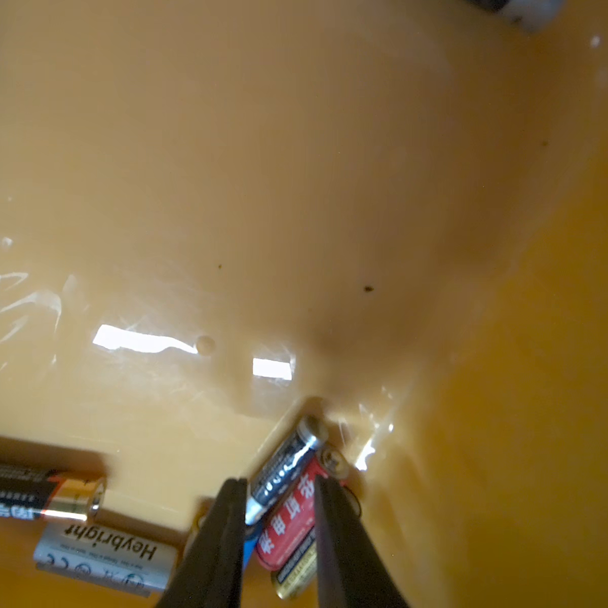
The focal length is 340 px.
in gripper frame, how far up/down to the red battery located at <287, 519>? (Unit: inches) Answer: 1.0 inches down
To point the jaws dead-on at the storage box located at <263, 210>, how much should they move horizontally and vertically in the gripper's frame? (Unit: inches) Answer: 0.1 inches to the left, then 2.7 inches up
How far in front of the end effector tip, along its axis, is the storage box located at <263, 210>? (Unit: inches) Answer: about 0.9 inches
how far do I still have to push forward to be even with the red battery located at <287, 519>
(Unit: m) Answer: about 0.011 meters
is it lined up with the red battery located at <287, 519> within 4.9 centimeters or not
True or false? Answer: true
